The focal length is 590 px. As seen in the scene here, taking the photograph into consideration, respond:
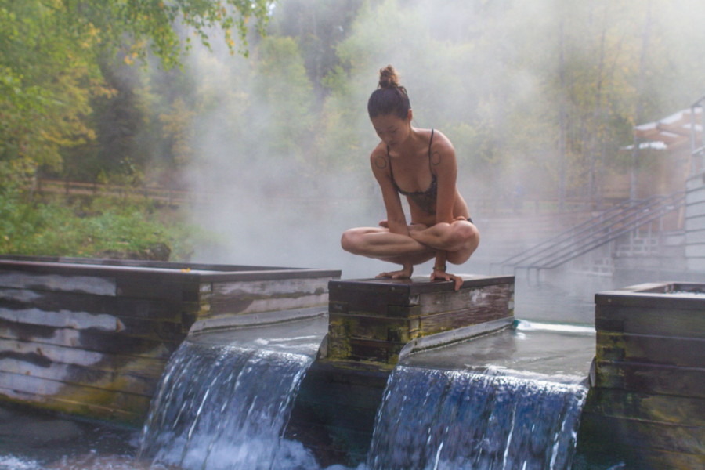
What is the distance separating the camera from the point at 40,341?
14.2 feet

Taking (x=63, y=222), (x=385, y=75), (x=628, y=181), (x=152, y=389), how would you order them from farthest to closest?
(x=628, y=181) → (x=63, y=222) → (x=152, y=389) → (x=385, y=75)

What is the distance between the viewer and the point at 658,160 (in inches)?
972

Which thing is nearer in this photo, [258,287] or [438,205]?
[438,205]

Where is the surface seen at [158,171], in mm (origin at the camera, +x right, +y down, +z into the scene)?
(-10168, -3348, 31000)

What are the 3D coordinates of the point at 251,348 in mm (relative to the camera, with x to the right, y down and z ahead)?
(-577, 653, 3387)

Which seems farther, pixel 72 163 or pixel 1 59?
pixel 72 163

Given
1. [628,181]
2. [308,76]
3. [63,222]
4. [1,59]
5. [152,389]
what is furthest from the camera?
[308,76]

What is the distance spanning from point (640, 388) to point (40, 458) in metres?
3.15

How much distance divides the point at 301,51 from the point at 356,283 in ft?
113

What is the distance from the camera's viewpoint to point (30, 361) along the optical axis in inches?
172

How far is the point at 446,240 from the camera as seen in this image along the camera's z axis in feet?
10.8

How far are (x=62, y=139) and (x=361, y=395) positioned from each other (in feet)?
83.4

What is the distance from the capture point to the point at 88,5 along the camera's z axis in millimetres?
10180

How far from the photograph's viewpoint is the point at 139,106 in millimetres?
28297

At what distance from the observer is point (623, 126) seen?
2511 centimetres

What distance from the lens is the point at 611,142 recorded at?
25.9 m

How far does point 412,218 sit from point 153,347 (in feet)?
6.13

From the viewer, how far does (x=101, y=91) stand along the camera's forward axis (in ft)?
72.5

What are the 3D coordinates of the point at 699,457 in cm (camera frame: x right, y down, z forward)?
(129, 82, 219)

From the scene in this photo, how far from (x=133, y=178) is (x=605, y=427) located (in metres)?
27.8

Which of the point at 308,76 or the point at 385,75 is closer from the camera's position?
the point at 385,75

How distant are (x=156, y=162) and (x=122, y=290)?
28.1m
